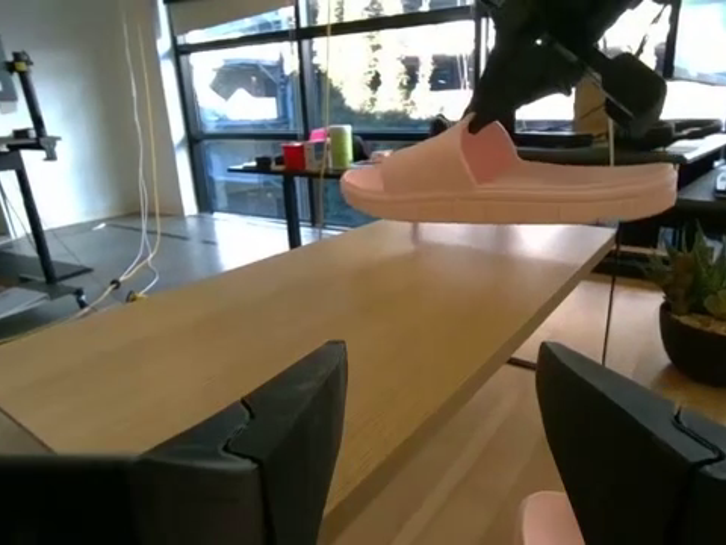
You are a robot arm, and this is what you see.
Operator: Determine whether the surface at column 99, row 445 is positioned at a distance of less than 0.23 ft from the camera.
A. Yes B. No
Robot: B. No
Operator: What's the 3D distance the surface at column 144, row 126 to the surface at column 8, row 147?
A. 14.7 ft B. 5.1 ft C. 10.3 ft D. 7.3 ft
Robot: D. 7.3 ft
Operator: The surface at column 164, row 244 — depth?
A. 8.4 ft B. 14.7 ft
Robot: B. 14.7 ft
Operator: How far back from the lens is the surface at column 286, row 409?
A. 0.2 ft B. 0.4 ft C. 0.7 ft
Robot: A. 0.2 ft
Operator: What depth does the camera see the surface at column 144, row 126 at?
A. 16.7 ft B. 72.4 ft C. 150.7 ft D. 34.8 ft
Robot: A. 16.7 ft
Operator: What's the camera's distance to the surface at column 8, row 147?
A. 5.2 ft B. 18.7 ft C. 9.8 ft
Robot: C. 9.8 ft
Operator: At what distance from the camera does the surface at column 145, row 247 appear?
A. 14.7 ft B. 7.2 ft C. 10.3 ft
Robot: A. 14.7 ft
